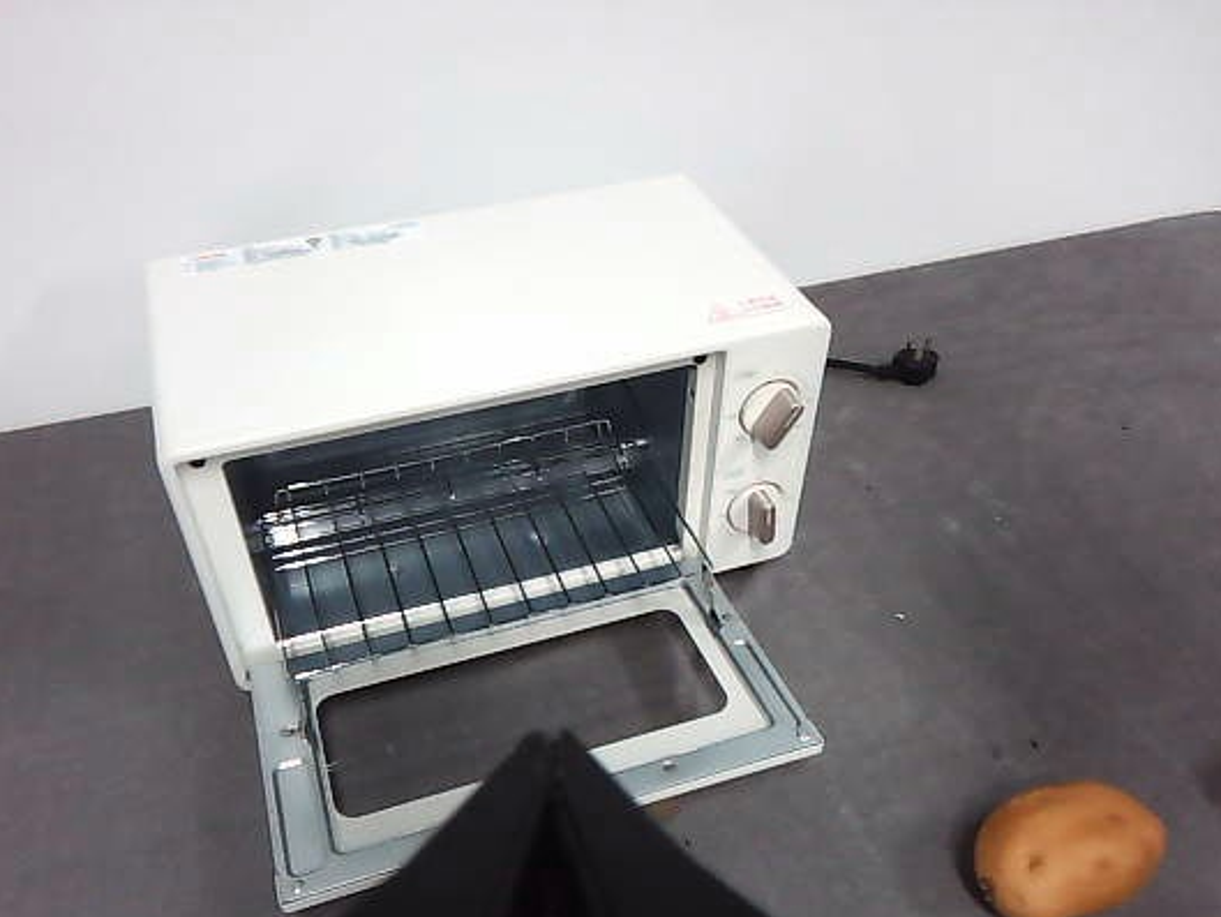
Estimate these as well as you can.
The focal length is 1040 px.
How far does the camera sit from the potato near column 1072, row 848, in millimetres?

approximately 501 mm

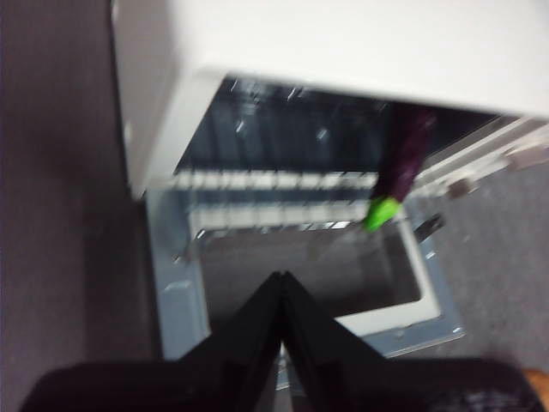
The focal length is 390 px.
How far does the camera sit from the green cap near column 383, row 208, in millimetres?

approximately 324 mm

